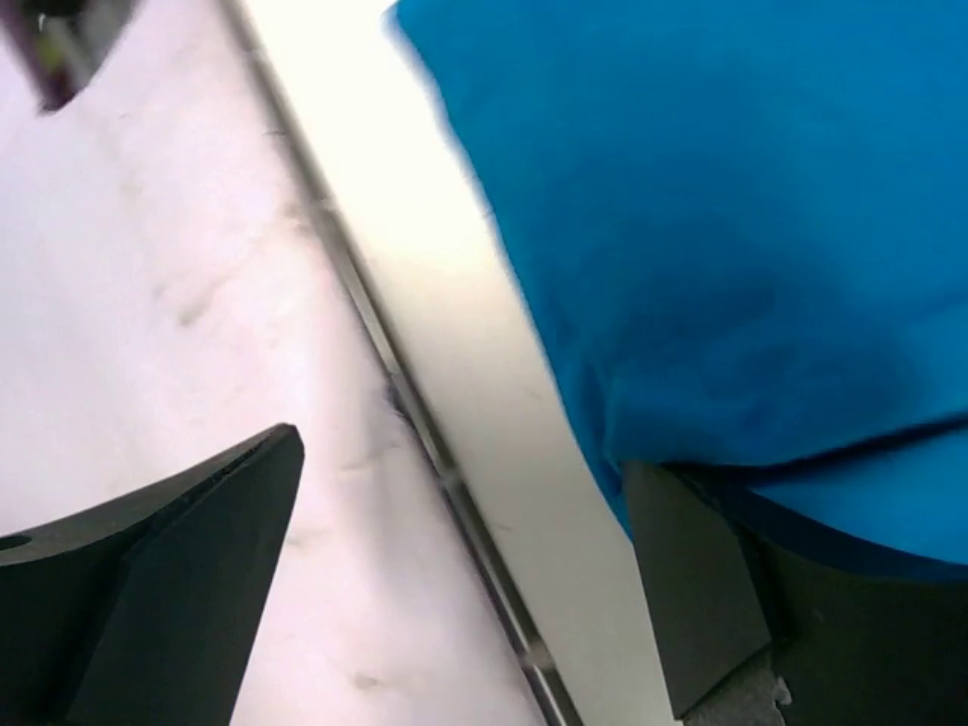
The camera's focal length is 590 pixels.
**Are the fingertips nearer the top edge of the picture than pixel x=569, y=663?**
Yes.

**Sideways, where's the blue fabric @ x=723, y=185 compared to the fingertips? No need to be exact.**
Measured left/right from the fingertips, the blue fabric sits 2 inches to the right.

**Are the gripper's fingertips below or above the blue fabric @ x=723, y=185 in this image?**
In the image, the gripper's fingertips are below the blue fabric @ x=723, y=185.

